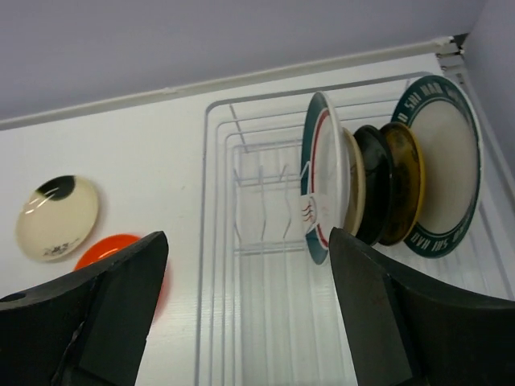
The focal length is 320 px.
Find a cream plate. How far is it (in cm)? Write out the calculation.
Location: (58, 216)
Opposite edges: (23, 250), (90, 183)
Size in pixels = √((90 - 23)² + (250 - 183)²) = 95 px
True size ≈ 15.4 cm
Distance from the camera = focal length · true size / size in pixels = 320 · 15.4 / 95 = 51.9 cm
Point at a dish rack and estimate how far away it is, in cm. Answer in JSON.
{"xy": [270, 326], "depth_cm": 41.8}
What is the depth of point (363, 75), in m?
0.55
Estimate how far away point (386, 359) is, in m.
0.08
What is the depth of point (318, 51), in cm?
57.9
